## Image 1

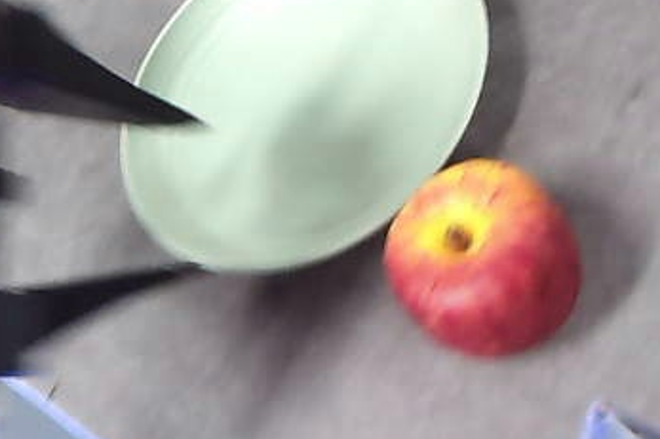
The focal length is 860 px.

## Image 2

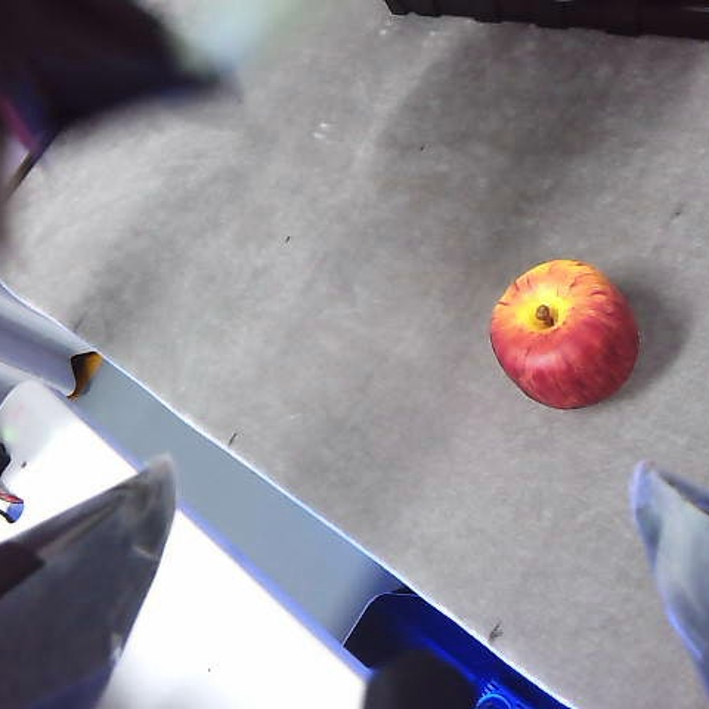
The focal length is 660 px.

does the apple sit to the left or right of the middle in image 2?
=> right
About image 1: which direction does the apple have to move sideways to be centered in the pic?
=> left
